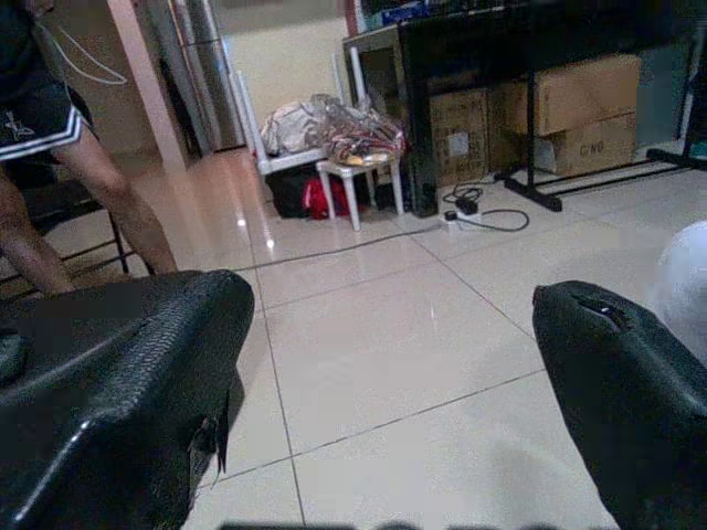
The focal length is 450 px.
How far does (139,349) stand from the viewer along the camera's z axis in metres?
0.064

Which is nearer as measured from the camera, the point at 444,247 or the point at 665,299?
the point at 665,299

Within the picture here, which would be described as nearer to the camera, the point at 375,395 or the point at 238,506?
the point at 238,506

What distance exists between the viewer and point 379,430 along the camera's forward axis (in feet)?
2.800

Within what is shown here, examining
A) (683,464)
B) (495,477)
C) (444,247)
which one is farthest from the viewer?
(444,247)

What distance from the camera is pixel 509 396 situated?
86.4cm

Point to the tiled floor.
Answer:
[387,366]

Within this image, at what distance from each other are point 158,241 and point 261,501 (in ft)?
2.708

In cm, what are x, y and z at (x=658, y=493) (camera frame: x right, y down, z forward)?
(4.3, 3.3, 6.4)

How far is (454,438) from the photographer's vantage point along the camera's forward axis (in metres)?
0.804

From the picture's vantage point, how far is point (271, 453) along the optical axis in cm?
84.9

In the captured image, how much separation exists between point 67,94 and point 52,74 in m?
0.048

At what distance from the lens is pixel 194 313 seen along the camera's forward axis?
75mm

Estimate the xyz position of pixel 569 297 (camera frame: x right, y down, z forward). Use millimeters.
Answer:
(43, 7, 92)

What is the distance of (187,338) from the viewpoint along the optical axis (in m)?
0.069

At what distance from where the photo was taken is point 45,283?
1190mm

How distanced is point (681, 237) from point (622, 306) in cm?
61.5

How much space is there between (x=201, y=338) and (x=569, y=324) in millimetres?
68
